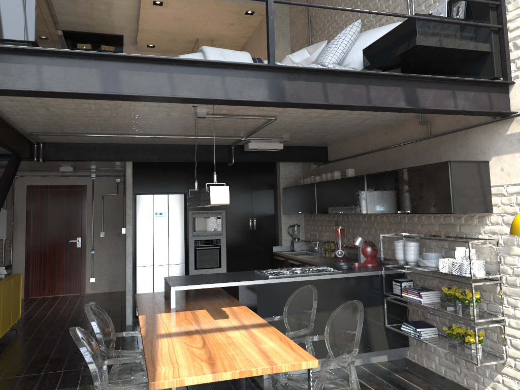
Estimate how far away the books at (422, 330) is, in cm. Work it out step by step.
Endpoints: (401, 328), (437, 331)
Actual span ≈ 34.8 cm
Apparent span = sqrt((437 - 401)^2 + (331 - 328)^2) = 36 px
Focal length ≈ 450 px
Distance from the camera = focal length * actual span / apparent span = 450 * 34.8 / 36 = 435.0 cm
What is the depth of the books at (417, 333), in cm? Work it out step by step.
Endpoints: (401, 329), (437, 332)
Actual span ≈ 34.8 cm
Apparent span = sqrt((437 - 401)^2 + (332 - 329)^2) = 36 px
Distance from the camera = focal length * actual span / apparent span = 450 * 34.8 / 36 = 435.0 cm
